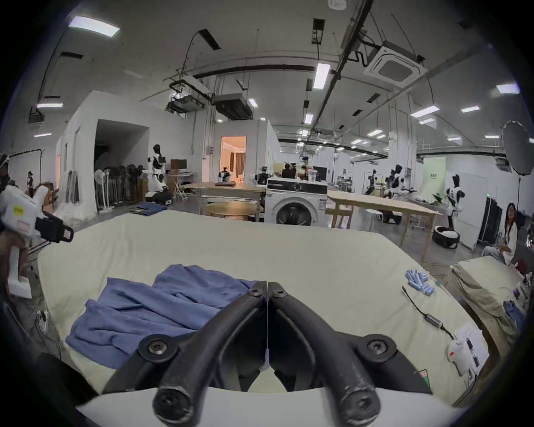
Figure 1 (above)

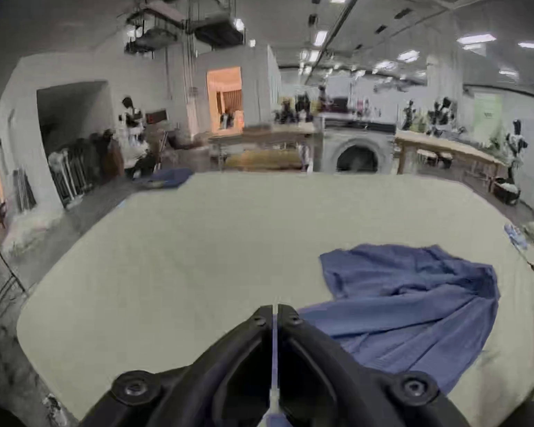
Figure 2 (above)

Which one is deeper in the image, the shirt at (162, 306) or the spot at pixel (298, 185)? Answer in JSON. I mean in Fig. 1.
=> {"answer": "spot at pixel (298, 185)"}
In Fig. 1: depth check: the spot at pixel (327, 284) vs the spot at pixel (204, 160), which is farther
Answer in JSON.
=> {"answer": "spot at pixel (204, 160)"}
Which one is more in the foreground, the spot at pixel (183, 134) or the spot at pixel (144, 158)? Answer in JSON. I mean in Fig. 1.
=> {"answer": "spot at pixel (144, 158)"}
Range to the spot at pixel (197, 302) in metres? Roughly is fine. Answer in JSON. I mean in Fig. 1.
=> {"answer_m": 0.3}
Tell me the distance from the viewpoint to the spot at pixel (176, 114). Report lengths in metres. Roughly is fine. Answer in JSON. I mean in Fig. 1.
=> {"answer_m": 4.6}
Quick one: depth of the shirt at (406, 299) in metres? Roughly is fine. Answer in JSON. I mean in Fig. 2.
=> {"answer_m": 0.3}
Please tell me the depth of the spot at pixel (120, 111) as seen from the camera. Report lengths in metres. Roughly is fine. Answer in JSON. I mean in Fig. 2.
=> {"answer_m": 3.4}
